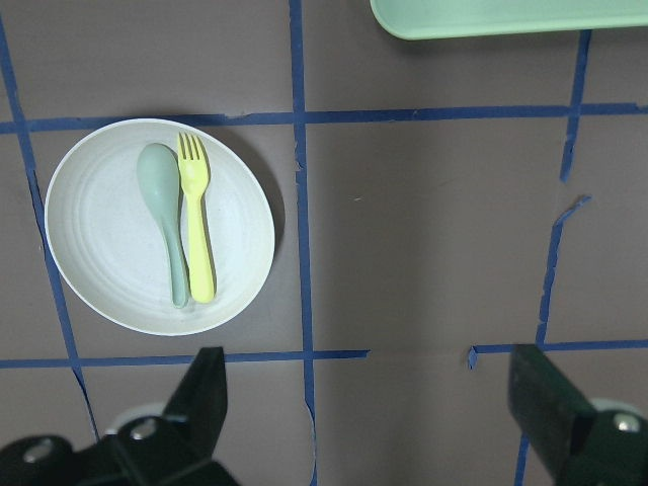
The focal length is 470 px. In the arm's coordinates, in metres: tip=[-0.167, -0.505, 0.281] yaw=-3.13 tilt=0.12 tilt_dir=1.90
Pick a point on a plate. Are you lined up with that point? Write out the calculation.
Plate: at (100, 237)
Spot straight below the gripper: (339, 185)
Error right in the picture ≈ -0.221 m
Error up in the picture ≈ -0.042 m
Picture right, in the arm's axes = (cos(yaw), sin(yaw)) = (cos(-3.13), sin(-3.13)) = (-1.000, -0.012)
Picture up, in the arm's axes = (-sin(yaw), cos(yaw)) = (0.012, -1.000)
Move = error right × picture right + error up × picture up = -0.221 × (-1.000, -0.012) + (-0.042) × (0.012, -1.000) = (0.220, 0.045) m
Goal = tip + move = (-0.167, -0.505) + (0.220, 0.045) = (0.053, -0.460) m
Distance to move = √(0.220² + 0.045²) = 0.225 m
Lined up (within 0.02 m)? 0.225 ≥ 0.02, so no
